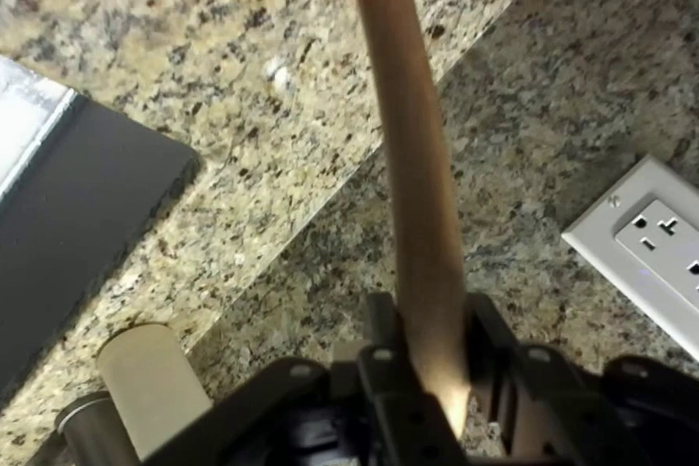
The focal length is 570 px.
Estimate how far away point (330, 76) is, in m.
0.36
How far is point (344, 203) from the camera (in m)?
0.45
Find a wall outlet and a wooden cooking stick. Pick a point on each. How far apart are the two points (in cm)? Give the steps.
Wall outlet: pixel (693, 266), depth ≈ 31.9 cm
Wooden cooking stick: pixel (423, 195), depth ≈ 15.4 cm
Offset across the image ≈ 17.9 cm
Depth offset = 31.9 - 15.4 = 16.5 cm
Distance = √(offset across the image² + depth offset²) = √(17.9² + 16.5²) = 24.3 cm
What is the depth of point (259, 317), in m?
0.47
